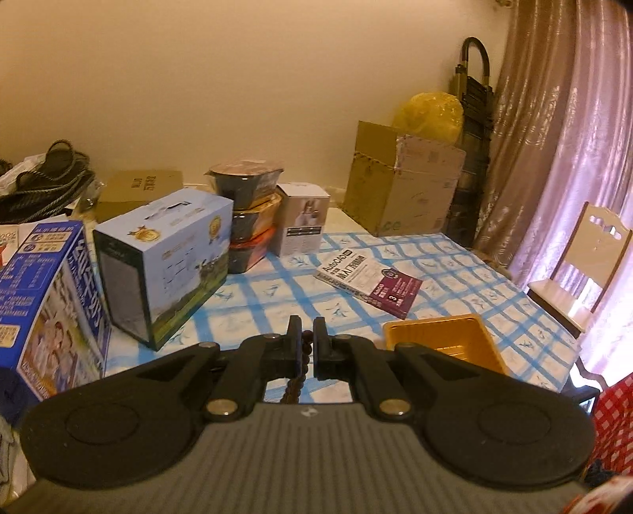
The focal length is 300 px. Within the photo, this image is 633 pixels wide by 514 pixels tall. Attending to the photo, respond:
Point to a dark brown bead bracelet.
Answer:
[294,389]

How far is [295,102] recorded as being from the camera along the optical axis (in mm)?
1202

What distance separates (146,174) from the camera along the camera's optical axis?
3.283 ft

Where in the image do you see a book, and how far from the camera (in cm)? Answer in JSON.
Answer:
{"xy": [368, 283], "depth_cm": 73.7}

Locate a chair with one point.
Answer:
(586, 269)

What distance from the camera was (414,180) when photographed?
102.0cm

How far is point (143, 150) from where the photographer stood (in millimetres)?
1006

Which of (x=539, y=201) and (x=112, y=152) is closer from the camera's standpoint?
(x=112, y=152)

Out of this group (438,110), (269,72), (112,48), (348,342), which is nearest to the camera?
(348,342)

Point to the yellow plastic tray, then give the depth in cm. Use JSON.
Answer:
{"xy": [439, 340], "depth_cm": 54.3}

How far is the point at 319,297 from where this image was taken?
68.1 cm

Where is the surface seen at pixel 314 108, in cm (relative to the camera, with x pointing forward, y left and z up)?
(125.1, -2.9, 65.8)

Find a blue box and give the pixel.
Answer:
(52,301)

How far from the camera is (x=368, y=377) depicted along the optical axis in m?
0.073

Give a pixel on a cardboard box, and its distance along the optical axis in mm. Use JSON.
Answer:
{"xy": [404, 186], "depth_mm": 1015}

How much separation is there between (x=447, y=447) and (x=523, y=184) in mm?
2066

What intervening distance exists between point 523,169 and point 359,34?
1310 mm

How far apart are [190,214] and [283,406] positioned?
18.97 inches

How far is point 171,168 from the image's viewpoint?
110.4cm

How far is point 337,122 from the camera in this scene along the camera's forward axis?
4.369 feet

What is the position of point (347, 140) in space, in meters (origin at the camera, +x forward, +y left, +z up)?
(1.395, -0.198, 0.553)

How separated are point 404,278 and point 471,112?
56.37 inches
